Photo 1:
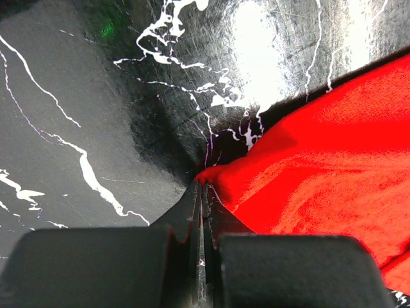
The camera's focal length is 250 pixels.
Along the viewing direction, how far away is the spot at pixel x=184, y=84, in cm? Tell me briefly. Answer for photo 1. 12 centimeters or so.
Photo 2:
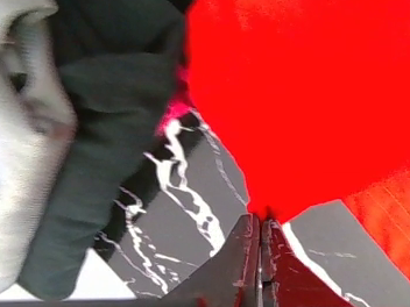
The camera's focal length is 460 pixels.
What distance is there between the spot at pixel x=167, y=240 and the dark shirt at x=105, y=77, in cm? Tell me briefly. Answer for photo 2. About 14 centimeters apart.
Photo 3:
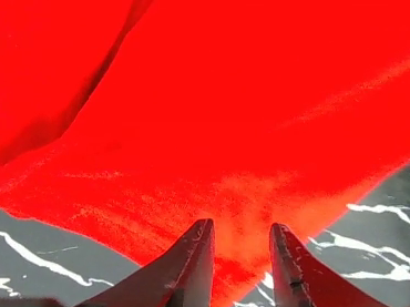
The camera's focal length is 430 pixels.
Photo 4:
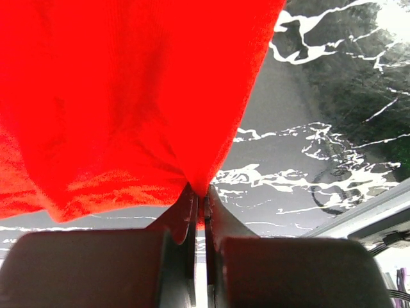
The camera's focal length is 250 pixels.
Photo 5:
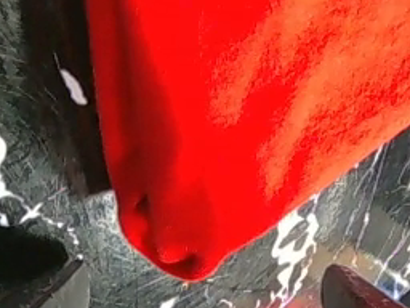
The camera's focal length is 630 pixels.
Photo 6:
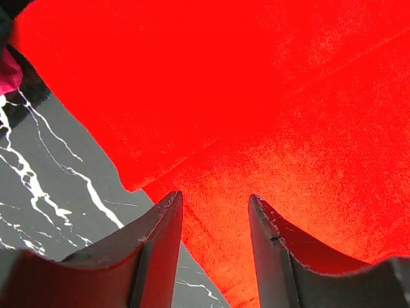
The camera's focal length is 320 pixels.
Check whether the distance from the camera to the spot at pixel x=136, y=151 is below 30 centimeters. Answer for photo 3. yep
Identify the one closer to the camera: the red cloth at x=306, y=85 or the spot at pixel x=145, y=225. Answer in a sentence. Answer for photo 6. The nearer one is the spot at pixel x=145, y=225.
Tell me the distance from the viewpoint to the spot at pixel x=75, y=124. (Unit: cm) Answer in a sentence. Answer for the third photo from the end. It's about 10 centimeters away.
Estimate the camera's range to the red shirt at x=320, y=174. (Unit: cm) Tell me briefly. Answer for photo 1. About 15 centimeters.
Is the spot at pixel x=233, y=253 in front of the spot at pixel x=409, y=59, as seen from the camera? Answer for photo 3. nope
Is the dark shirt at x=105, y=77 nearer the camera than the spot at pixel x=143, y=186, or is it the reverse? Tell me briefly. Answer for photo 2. Going with the dark shirt at x=105, y=77.
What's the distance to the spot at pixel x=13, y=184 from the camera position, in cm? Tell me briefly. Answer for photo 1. Approximately 13 centimeters.
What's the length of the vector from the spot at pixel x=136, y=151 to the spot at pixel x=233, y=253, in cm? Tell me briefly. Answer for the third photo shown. Just about 7 centimeters.
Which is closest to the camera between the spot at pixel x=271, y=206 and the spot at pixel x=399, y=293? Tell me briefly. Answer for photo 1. Should be the spot at pixel x=271, y=206.
